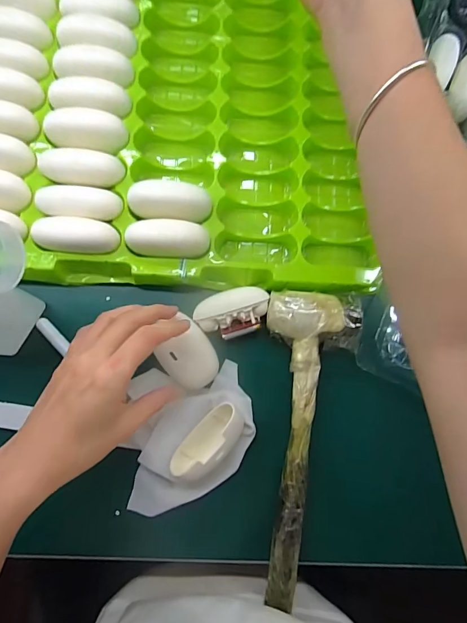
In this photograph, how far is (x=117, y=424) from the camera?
0.244 metres

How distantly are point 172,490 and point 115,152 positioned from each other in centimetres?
29.5

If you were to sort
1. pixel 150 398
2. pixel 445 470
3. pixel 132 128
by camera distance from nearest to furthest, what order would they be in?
pixel 445 470
pixel 150 398
pixel 132 128

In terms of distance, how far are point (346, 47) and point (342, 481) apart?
34.8 centimetres

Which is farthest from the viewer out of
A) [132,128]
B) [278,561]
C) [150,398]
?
[132,128]

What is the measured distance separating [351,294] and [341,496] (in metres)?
0.192

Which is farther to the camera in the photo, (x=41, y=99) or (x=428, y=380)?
(x=41, y=99)

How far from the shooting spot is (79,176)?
1.014 ft

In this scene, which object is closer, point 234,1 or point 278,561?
point 278,561

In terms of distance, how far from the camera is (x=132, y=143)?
1.074 ft

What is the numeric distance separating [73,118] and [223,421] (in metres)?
0.280

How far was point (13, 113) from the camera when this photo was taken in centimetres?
30.4

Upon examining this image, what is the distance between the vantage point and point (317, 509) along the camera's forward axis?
354 millimetres

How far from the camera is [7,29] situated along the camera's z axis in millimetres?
314

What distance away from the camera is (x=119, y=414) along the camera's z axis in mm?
244

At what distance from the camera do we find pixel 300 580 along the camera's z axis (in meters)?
0.388

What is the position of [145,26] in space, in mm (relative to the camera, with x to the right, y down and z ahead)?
(-84, -271, 350)

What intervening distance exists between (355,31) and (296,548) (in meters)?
0.369

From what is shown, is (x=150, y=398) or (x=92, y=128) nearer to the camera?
(x=150, y=398)

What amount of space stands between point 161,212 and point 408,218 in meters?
0.188

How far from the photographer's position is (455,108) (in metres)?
0.321

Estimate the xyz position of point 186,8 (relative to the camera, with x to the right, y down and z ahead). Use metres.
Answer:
(-0.048, -0.309, 0.376)

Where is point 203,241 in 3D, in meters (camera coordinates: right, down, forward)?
(-0.026, -0.060, 0.312)
